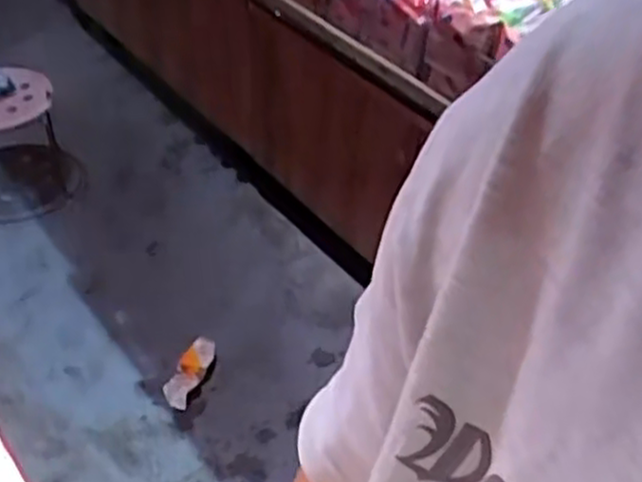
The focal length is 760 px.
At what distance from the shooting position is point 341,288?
2051 millimetres

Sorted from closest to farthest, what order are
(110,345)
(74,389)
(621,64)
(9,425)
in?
(621,64)
(9,425)
(74,389)
(110,345)

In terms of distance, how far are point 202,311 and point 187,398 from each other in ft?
1.164

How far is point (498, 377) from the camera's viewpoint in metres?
0.247

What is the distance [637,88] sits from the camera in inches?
8.23

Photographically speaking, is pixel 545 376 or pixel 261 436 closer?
pixel 545 376

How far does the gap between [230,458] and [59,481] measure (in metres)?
0.347

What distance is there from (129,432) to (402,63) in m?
1.037

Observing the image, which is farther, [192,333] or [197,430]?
[192,333]

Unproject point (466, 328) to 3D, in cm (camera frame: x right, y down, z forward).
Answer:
(4.6, 2.8, 24.4)

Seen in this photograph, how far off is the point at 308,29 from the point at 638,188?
186.3 cm

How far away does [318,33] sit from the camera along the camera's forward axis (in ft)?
6.408

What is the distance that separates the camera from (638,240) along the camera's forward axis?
207 mm

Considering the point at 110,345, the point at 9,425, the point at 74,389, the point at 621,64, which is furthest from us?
the point at 110,345

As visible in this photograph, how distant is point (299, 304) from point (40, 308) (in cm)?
68.2

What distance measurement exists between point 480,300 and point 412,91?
147.0cm

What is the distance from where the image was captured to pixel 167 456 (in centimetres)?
159.6

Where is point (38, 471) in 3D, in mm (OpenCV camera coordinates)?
(-567, 462, 1515)

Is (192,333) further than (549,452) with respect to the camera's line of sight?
Yes

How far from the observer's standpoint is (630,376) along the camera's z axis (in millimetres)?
207

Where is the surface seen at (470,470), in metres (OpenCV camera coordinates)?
(0.051, 0.079, 0.263)

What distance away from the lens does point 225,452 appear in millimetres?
1613

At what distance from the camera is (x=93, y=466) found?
1.552 metres
